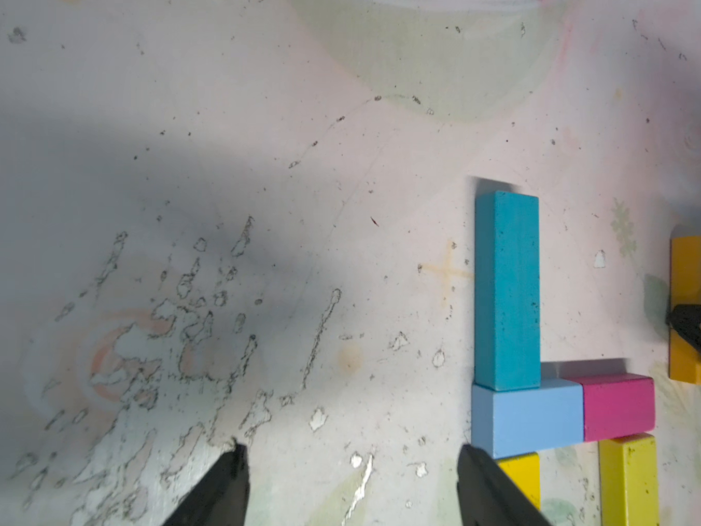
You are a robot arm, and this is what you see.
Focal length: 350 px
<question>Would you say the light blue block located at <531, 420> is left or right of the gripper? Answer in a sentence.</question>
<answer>Compared with the jaws, the light blue block located at <531, 420> is off to the right.</answer>
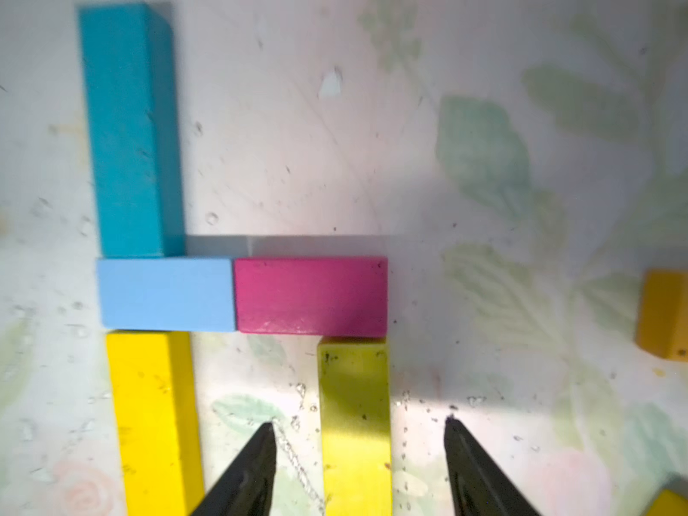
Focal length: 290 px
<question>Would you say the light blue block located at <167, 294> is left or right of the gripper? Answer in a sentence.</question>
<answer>Compared with the jaws, the light blue block located at <167, 294> is off to the left.</answer>
